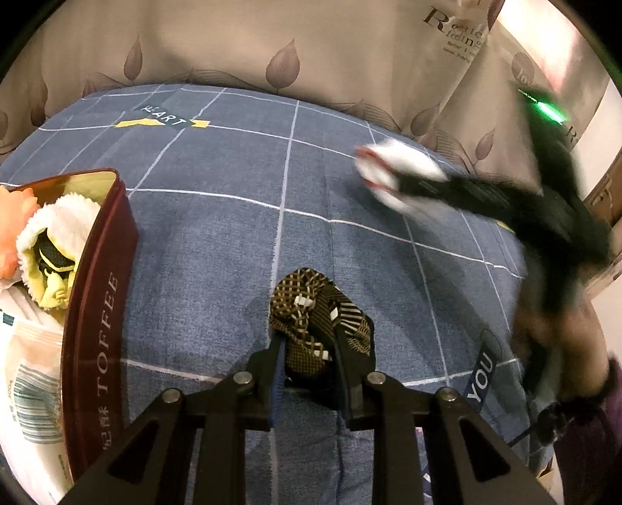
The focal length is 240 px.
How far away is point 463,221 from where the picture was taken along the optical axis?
0.274 metres

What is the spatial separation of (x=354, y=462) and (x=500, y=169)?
25.72 inches

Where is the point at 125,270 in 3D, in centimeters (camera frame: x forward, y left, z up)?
(10.9, 10.4, -0.1)

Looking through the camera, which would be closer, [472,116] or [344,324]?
[344,324]

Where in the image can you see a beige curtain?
(271, 42)

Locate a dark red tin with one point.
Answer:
(97, 310)

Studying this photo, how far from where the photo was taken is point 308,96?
321 millimetres

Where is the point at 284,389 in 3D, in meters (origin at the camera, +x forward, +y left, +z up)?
(0.108, 0.011, -0.060)

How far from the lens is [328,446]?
9.5cm

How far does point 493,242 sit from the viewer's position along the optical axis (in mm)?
281

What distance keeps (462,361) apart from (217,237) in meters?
0.206

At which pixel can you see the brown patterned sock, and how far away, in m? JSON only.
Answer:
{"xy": [311, 310], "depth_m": 0.107}

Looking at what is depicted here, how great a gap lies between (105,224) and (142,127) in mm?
211

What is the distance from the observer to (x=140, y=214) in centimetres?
13.9

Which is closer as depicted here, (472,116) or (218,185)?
(218,185)

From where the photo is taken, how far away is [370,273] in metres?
0.170

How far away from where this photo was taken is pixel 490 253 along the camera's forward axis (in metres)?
0.259

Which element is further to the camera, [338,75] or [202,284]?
[338,75]

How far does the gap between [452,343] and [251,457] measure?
16.2cm

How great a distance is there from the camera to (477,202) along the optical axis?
0.323 feet
